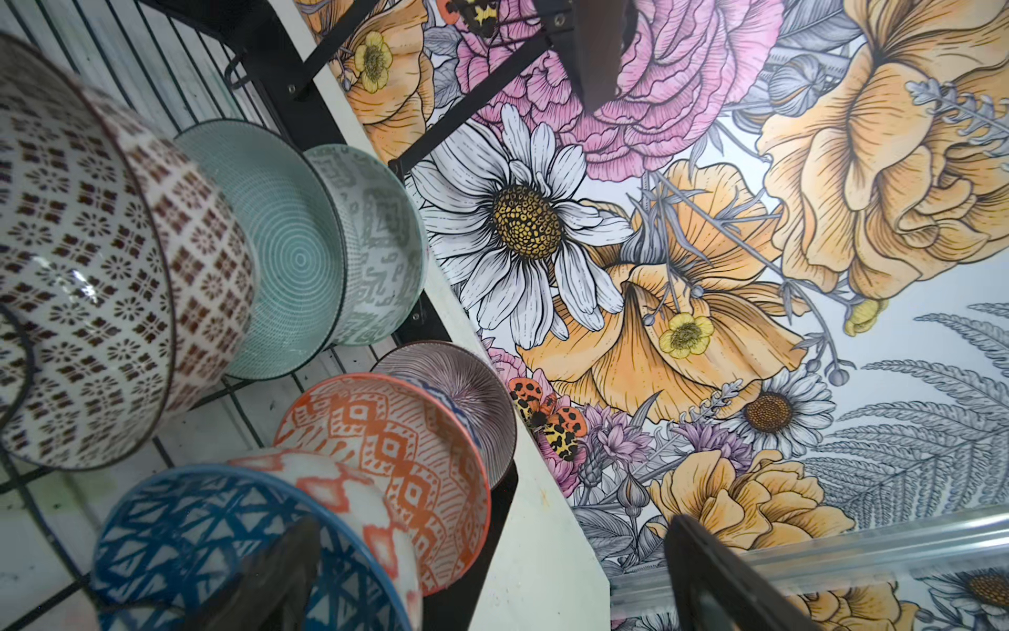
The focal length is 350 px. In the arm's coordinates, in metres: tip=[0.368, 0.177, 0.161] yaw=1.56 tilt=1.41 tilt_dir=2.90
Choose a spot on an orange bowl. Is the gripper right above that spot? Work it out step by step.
Orange bowl: at (366, 419)
Going straight down, the gripper lands at: (395, 563)
Offset right in the picture ≈ 0.023 m (as if seen from straight overhead; perspective puts the point's pixel left of the landing spot)
Offset up in the picture ≈ 0.092 m
Picture right, in the arm's axes = (cos(yaw), sin(yaw)) = (cos(1.56), sin(1.56)) = (0.011, 1.000)
Picture up, in the arm's axes = (-sin(yaw), cos(yaw)) = (-1.000, 0.011)
Move = offset right * picture right + offset up * picture up = 0.023 * (0.011, 1.000) + 0.092 * (-1.000, 0.011) = (-0.092, 0.024) m
Target = tip + move = (0.368, 0.177) + (-0.092, 0.024) = (0.276, 0.201) m
Length of the move = sqrt((-0.092)^2 + 0.024^2) = 0.095 m
Lined up (within 0.02 m)? 0.095 >= 0.02, so no
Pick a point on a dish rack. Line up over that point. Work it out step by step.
Dish rack: at (163, 60)
Going straight down, the gripper lands at: (395, 563)
Offset right in the picture ≈ -0.184 m
Offset up in the picture ≈ 0.271 m
Picture right, in the arm's axes = (cos(yaw), sin(yaw)) = (cos(1.56), sin(1.56)) = (0.011, 1.000)
Picture up, in the arm's axes = (-sin(yaw), cos(yaw)) = (-1.000, 0.011)
Move = offset right * picture right + offset up * picture up = -0.184 * (0.011, 1.000) + 0.271 * (-1.000, 0.011) = (-0.273, -0.181) m
Target = tip + move = (0.368, 0.177) + (-0.273, -0.181) = (0.095, -0.004) m
Length of the move = sqrt((-0.273)^2 + (-0.181)^2) = 0.328 m
Lined up before the move (within 0.02 m)? 0.328 >= 0.02, so no
